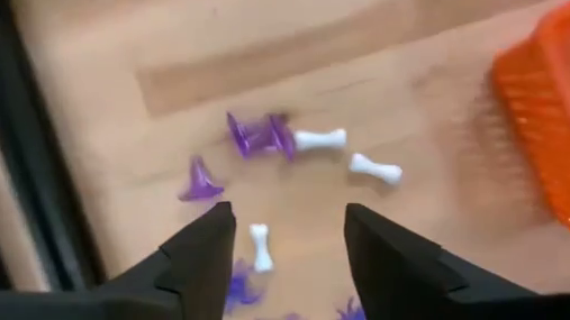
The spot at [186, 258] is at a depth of 6.8 centimeters.
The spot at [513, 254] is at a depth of 19.0 centimeters.
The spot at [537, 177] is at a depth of 18.5 centimeters.
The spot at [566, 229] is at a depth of 18.8 centimeters.
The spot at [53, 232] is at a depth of 17.2 centimeters.
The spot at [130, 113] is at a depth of 17.8 centimeters.
